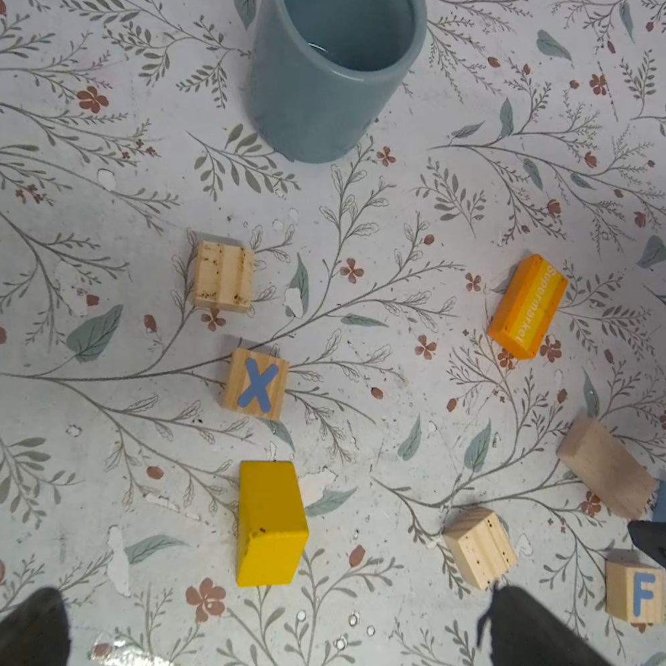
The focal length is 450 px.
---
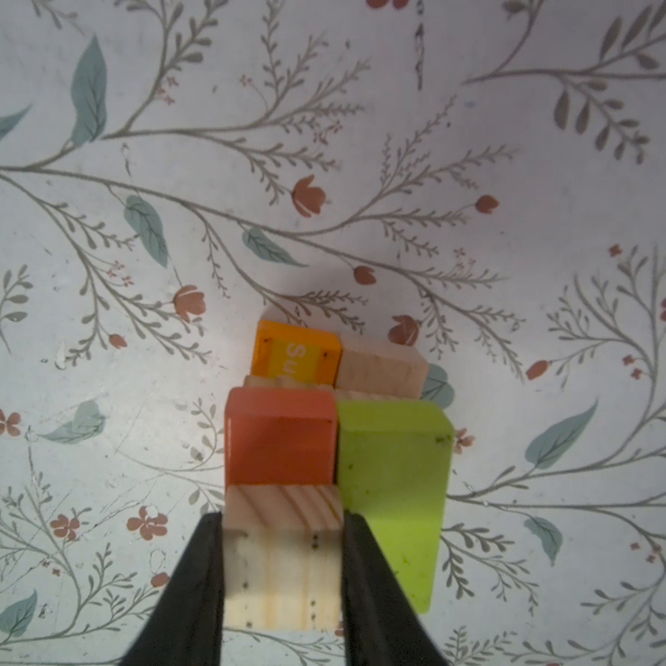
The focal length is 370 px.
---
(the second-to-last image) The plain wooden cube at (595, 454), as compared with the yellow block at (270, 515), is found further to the right in the image.
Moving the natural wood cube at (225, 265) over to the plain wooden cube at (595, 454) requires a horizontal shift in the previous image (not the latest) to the right.
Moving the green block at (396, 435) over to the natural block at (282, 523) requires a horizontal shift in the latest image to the left.
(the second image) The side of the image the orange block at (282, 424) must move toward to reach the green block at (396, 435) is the right.
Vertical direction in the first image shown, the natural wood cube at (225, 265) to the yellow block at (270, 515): down.
